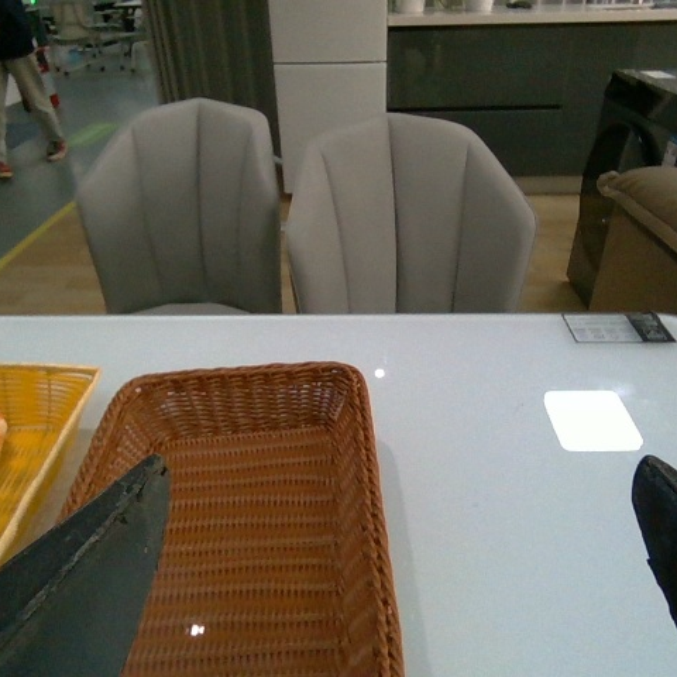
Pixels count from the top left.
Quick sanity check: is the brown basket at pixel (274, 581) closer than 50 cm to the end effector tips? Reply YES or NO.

YES

